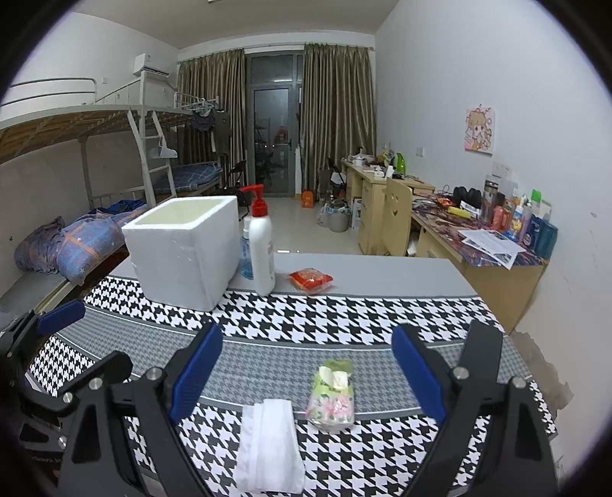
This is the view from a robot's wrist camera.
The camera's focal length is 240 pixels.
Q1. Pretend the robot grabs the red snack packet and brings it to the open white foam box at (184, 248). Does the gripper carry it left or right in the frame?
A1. Left.

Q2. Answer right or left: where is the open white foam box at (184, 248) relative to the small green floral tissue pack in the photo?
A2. Left.

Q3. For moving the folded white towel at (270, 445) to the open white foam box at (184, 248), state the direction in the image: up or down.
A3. Up.

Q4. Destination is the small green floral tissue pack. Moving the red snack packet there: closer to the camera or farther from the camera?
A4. Closer.

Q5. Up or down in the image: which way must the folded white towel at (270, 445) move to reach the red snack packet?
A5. Up.

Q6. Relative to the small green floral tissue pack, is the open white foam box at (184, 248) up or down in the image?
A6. Up.

